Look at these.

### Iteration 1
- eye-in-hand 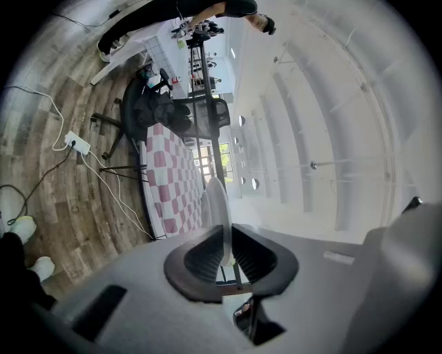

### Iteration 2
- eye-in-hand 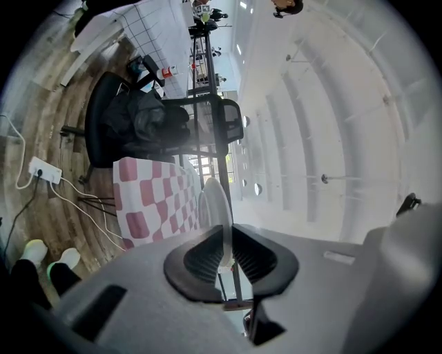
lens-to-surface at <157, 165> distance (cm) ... 38
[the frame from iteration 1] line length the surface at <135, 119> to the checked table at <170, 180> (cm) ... 49
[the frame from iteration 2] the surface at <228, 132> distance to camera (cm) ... 73
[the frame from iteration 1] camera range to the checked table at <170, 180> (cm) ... 55
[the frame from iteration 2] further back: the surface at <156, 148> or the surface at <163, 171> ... surface at <156, 148>
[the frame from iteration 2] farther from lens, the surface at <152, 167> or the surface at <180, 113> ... surface at <180, 113>
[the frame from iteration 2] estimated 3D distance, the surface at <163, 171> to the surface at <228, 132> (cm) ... 53
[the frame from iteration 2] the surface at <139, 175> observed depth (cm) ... 28
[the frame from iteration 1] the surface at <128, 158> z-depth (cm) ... 96
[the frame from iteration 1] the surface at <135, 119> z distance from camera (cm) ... 52
